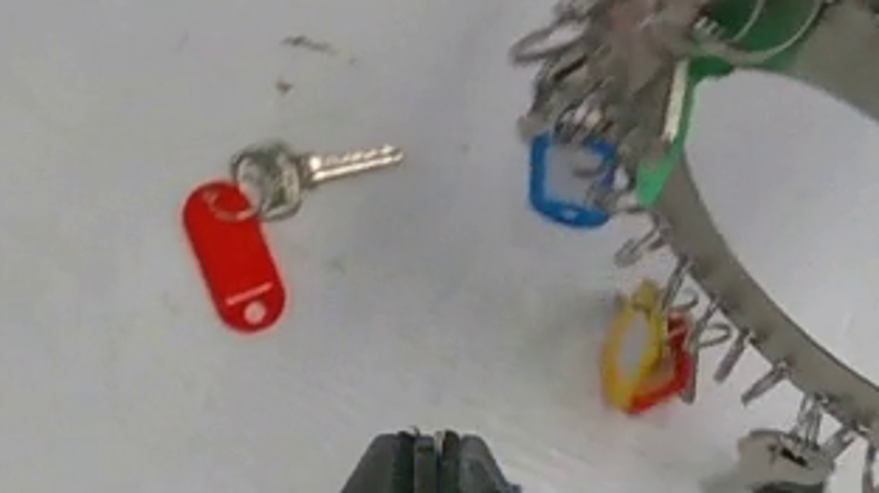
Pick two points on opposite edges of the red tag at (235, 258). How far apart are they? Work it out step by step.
Real size ~ 4.8 cm
Edges: (206, 183), (262, 328)
Size in pixels = sqrt((262 - 206)**2 + (328 - 183)**2) = 155 px
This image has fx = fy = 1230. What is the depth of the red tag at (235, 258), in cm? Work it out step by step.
Depth = focal length * real size / size in pixels = 1230 * 4.8 / 155 = 38.1 cm
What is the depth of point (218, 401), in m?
0.371
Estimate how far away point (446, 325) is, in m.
0.375
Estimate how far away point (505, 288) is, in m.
0.378
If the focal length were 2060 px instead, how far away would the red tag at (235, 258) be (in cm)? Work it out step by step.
Depth = focal length * real size / size in pixels = 2060 * 4.8 / 155 = 63.8 cm
